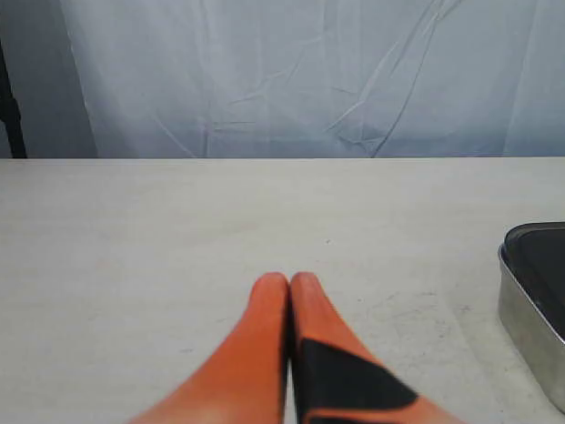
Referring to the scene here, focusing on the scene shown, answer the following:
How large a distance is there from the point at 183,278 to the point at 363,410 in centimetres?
39.1

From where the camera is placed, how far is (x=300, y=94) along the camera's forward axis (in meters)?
0.693

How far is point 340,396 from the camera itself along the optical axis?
2.64 inches

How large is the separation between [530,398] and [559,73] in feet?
1.785

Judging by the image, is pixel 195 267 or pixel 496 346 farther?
pixel 195 267

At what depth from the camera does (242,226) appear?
0.520 metres

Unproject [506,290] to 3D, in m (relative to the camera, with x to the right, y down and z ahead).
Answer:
(0.178, 0.062, 0.364)

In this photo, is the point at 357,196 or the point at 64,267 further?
the point at 357,196

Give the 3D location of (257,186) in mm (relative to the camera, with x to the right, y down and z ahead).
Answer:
(-33, -34, 604)

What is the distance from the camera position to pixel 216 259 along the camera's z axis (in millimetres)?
463

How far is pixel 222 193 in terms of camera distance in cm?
58.9

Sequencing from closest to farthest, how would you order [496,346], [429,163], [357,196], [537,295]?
[537,295] < [496,346] < [357,196] < [429,163]

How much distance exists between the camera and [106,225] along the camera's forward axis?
1.710 ft

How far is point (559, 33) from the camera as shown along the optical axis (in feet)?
2.109

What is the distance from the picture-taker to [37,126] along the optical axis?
2.398ft

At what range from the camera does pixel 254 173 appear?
644 millimetres

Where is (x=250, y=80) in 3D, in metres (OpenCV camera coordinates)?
(-0.049, -0.203, 0.684)

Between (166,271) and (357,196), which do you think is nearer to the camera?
(166,271)

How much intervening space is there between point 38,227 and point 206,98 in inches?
12.23

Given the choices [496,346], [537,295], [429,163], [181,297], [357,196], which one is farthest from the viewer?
[429,163]

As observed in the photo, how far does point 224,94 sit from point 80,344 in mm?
443

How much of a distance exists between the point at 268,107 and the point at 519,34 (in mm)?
383

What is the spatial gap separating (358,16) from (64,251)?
493mm
